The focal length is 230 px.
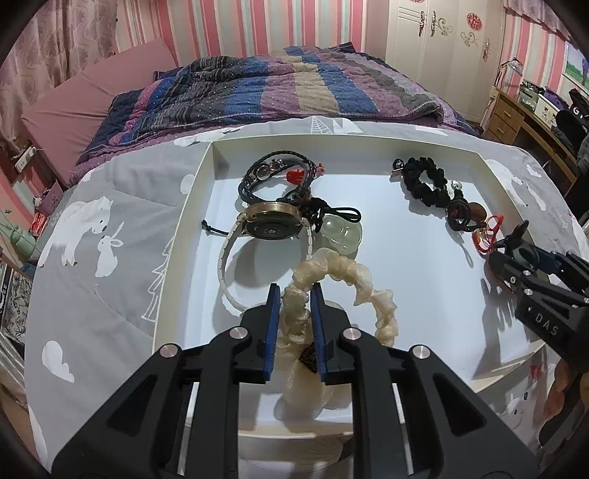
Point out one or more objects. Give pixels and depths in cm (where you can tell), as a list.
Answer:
- watch (272,220): 15.4 cm
- striped quilt (294,85): 99.0 cm
- cream scrunchie (368,283): 12.1 cm
- pale jade pendant (339,231): 17.0 cm
- shallow white tray (183,206)

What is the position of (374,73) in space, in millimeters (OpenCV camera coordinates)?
(537, -1081, 1172)

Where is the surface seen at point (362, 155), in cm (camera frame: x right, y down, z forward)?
(7.2, -8.4, 22.4)

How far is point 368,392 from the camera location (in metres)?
0.050

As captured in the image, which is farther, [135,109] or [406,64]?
[406,64]

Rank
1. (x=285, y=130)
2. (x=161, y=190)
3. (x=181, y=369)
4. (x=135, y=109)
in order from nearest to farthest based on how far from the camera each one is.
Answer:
(x=181, y=369), (x=161, y=190), (x=285, y=130), (x=135, y=109)

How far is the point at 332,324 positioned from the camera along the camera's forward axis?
0.283ft

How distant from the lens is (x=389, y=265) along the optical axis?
167 mm

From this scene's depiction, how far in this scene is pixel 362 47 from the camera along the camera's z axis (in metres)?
1.871

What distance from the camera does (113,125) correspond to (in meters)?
0.906

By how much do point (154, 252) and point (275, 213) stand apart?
11.9cm

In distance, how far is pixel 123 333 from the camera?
13.1 cm

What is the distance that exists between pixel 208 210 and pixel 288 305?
13.2 cm

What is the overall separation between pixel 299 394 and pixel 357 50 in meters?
2.950

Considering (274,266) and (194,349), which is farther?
(274,266)

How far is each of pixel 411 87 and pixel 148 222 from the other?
1.459 meters

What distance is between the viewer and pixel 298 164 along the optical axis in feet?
0.689

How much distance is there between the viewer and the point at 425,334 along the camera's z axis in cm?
13.3
